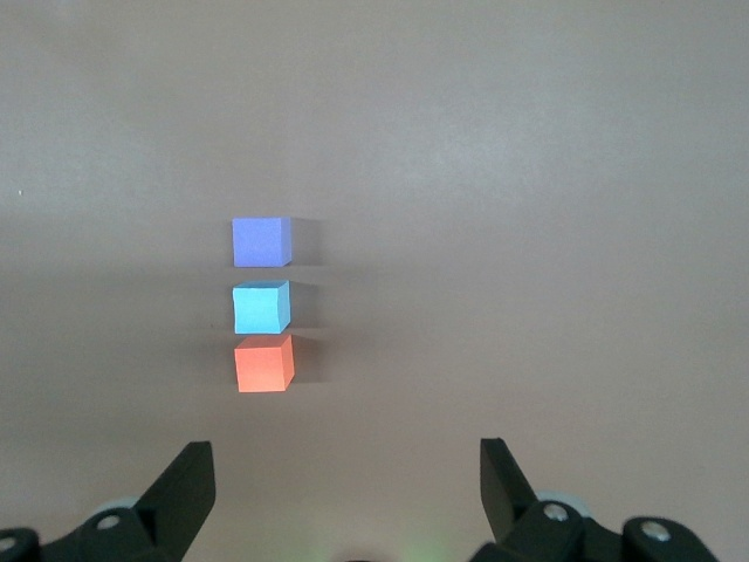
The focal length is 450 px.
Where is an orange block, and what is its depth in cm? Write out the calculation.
Position in the image: (263, 357)
Endpoints: (237, 364), (293, 362)
Span in pixels = √((293 - 237)² + (364 - 362)²) = 56 px
True span ≈ 7.4 cm
Distance = focal length · true span / span in pixels = 450 · 7.4 / 56 = 59.5 cm
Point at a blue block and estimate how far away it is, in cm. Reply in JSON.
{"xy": [261, 301], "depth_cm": 56.7}
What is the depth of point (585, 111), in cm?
57.2
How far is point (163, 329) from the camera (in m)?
0.649
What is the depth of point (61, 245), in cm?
63.2
